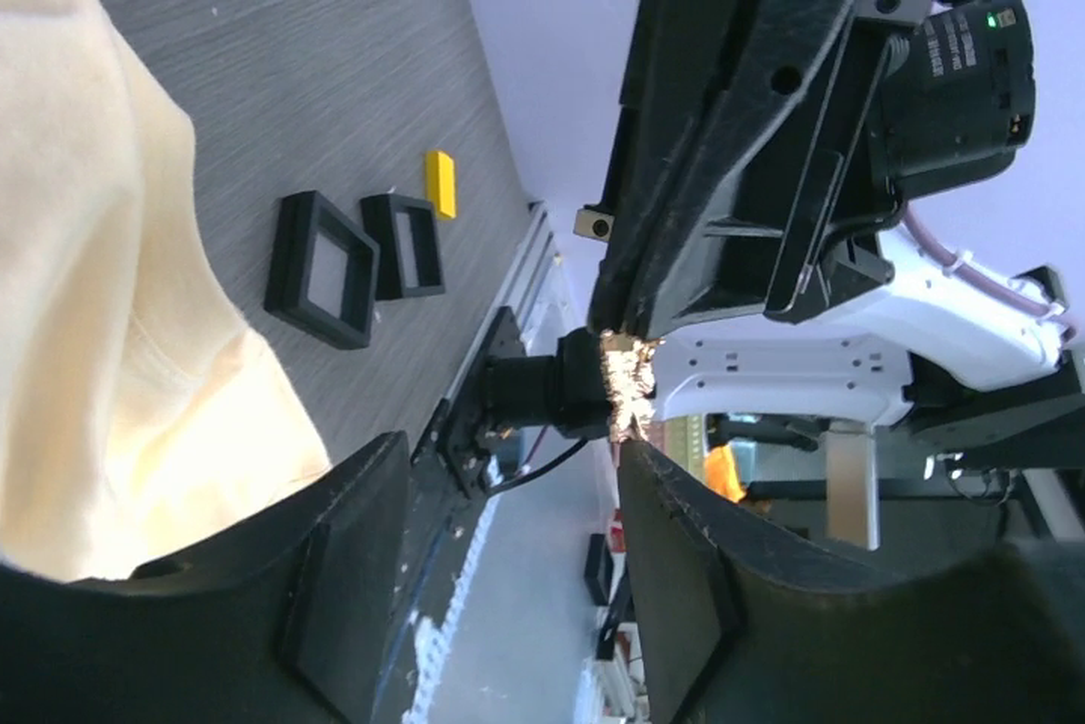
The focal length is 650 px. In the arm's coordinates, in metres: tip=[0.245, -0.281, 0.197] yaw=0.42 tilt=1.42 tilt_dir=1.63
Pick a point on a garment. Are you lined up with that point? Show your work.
Garment: at (92, 406)
Spot straight below the gripper: (9, 485)
Offset right in the picture ≈ -0.026 m, after correcting for the viewing angle (in raw pixels, the point is right of the landing spot)
Offset up in the picture ≈ 0.013 m
Picture right, in the arm's axes = (cos(yaw), sin(yaw)) = (cos(0.42), sin(0.42)) = (0.913, 0.408)
Picture up, in the arm's axes = (-sin(yaw), cos(yaw)) = (-0.408, 0.913)
Move = offset right × picture right + offset up × picture up = -0.026 × (0.913, 0.408) + 0.013 × (-0.408, 0.913) = (-0.029, 0.001) m
New position = tip + move = (0.245, -0.281) + (-0.029, 0.001) = (0.216, -0.280) m
Distance to move = √((-0.029)² + 0.001²) = 0.029 m
Lined up (within 0.02 m)? 0.029 ≥ 0.02, so no
